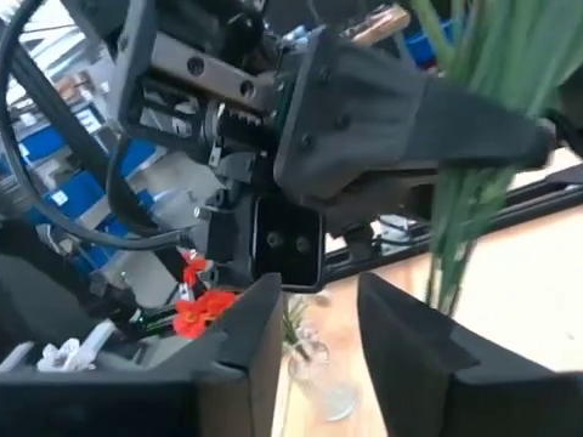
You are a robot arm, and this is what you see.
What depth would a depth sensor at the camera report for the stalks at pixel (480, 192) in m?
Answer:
0.121
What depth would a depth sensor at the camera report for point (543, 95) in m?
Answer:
0.117
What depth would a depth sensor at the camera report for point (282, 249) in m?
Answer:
0.181
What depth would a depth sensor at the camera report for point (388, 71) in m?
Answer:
0.133
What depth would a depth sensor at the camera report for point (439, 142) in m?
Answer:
0.123
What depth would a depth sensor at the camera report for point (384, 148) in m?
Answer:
0.133
